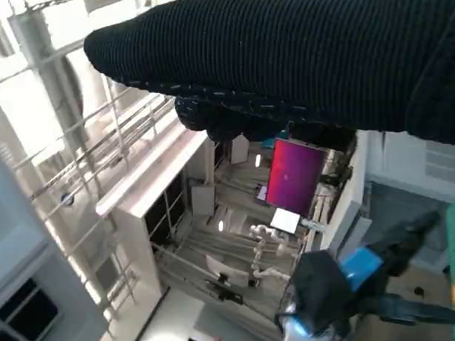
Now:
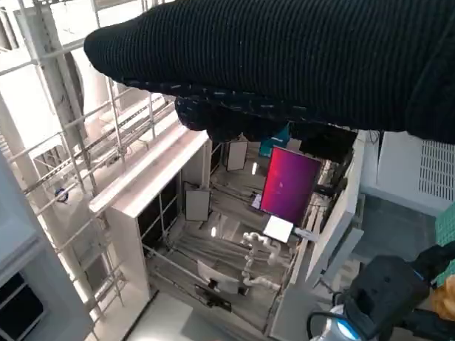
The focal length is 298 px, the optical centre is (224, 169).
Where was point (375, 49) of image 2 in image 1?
on the gripper
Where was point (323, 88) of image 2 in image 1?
on the gripper
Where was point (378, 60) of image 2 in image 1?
on the gripper
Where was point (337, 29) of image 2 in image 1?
on the gripper
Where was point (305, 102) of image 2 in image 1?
on the gripper
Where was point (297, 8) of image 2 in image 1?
on the gripper
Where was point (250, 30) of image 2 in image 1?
moved
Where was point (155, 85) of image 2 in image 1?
on the gripper
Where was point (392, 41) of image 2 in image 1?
on the gripper
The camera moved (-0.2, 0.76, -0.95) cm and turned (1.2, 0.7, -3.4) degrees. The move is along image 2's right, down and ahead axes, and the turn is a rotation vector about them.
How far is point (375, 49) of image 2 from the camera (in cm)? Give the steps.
In image 1: it moves with the camera, so can't triangulate
Estimated depth: about 5.5 cm
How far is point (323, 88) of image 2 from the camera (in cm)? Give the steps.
In image 1: it moves with the camera, so can't triangulate
Estimated depth: about 6.1 cm
